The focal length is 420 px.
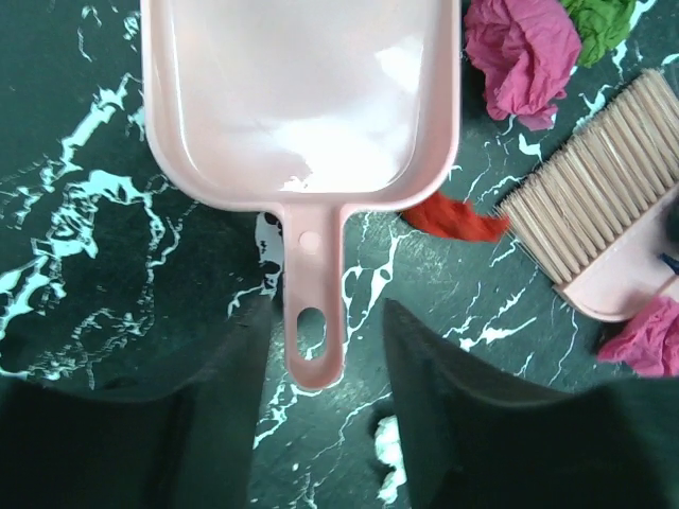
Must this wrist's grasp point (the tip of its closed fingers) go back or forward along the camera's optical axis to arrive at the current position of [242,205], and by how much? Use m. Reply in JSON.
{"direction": "forward", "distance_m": 0.022}

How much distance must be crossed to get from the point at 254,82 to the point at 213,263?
90 mm

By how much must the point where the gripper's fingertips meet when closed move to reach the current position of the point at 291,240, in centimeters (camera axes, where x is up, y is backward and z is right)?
(2.6, -2.4, -1.5)

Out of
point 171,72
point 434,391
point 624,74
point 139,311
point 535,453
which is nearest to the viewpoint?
point 535,453

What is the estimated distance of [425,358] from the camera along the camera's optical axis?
0.295 feet

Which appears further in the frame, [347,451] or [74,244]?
[347,451]

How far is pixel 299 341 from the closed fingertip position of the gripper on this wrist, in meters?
0.083

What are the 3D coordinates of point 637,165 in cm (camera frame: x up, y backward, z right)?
(5.2, -23.1, 17.2)

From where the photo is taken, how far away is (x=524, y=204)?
22.6 cm

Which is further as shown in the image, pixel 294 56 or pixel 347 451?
pixel 347 451

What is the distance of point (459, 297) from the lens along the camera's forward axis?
0.237 metres

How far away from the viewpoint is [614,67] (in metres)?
0.231

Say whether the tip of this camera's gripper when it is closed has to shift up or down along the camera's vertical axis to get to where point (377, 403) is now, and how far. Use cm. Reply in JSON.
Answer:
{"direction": "down", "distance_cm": 6.6}

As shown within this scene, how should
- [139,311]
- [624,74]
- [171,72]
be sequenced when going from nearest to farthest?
1. [171,72]
2. [139,311]
3. [624,74]

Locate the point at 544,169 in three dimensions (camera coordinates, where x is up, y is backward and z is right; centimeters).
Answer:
(4.9, -22.6, 11.7)

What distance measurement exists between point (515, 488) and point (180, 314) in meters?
0.189

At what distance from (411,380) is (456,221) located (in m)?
0.132

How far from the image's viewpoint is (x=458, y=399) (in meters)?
0.065

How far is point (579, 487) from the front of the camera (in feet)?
0.130

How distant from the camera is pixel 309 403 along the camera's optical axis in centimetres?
23.2

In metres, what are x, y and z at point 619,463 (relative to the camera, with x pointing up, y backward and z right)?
(-0.017, -0.035, 0.024)

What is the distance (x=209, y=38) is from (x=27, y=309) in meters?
0.157

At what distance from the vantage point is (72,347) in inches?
8.14

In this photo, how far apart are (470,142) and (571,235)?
7.8 cm

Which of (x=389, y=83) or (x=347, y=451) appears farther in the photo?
(x=347, y=451)

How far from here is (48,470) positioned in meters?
0.038

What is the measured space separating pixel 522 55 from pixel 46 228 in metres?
0.236
